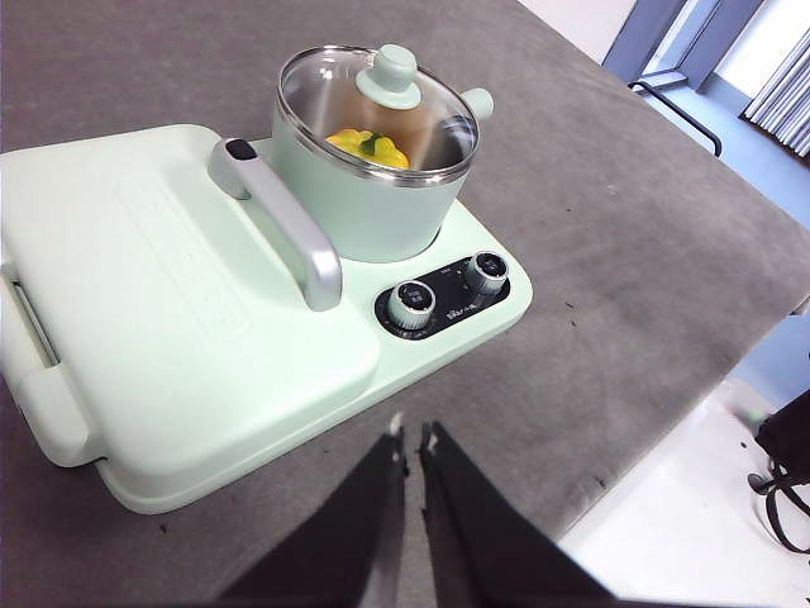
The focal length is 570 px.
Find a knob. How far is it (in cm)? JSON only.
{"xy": [411, 303], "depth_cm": 41.6}
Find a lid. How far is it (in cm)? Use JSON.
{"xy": [336, 89], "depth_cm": 45.1}
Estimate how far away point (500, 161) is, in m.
0.716
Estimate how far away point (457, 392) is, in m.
0.472
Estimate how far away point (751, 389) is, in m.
0.585
